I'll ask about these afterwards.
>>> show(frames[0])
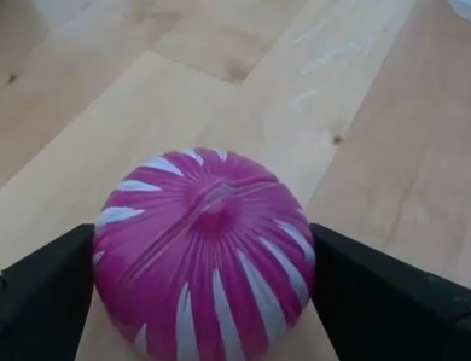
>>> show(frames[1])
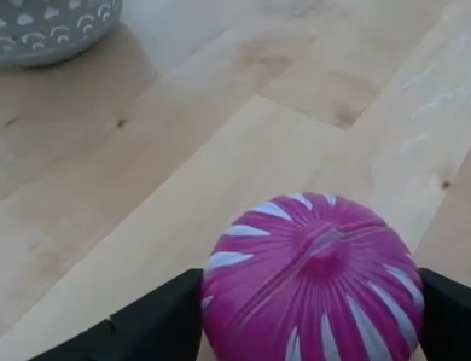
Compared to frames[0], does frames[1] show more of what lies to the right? no
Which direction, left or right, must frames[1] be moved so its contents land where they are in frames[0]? left
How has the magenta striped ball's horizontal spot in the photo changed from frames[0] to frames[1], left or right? right
